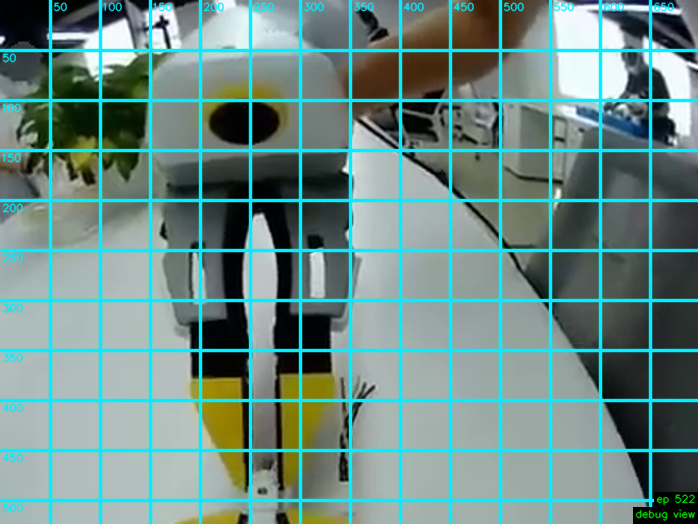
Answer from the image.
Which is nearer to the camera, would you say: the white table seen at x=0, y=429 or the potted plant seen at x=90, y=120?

white table

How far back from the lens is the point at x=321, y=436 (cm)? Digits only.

20.5

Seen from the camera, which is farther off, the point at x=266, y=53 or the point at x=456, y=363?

point at x=456, y=363

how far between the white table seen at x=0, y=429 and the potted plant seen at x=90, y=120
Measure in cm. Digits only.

52.3

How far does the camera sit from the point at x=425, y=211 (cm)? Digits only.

50.9

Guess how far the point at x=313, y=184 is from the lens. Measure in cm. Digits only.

16.5

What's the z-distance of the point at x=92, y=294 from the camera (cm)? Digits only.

36.3

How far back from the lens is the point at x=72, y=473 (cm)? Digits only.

16.6

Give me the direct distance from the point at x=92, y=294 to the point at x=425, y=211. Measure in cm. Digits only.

43.1

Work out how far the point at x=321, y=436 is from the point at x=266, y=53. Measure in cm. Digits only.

19.4

